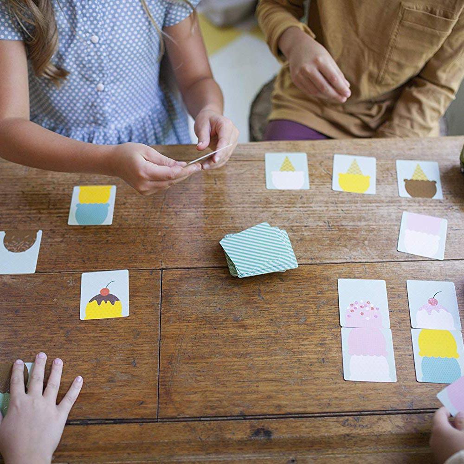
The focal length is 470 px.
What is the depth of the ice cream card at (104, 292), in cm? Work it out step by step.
Endpoints: (104, 271), (104, 319)
True size ~ 8.9 cm
Apparent size = 319 - 271 = 48 px
Depth = focal length * true size / apparent size = 470 * 8.9 / 48 = 87.1 cm
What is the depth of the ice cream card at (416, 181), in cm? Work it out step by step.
Endpoints: (397, 179), (440, 179)
True size ~ 9.5 cm
Apparent size = 440 - 397 = 43 px
Depth = focal length * true size / apparent size = 470 * 9.5 / 43 = 103.8 cm
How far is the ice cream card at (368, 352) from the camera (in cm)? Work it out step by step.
Endpoints: (342, 355), (394, 356)
True size ~ 9.1 cm
Apparent size = sqrt((394 - 342)**2 + (356 - 355)**2) = 52 px
Depth = focal length * true size / apparent size = 470 * 9.1 / 52 = 82.2 cm
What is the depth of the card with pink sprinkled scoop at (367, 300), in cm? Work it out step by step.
Endpoints: (338, 303), (388, 303)
True size ~ 9.1 cm
Apparent size = 388 - 338 = 50 px
Depth = focal length * true size / apparent size = 470 * 9.1 / 50 = 85.5 cm
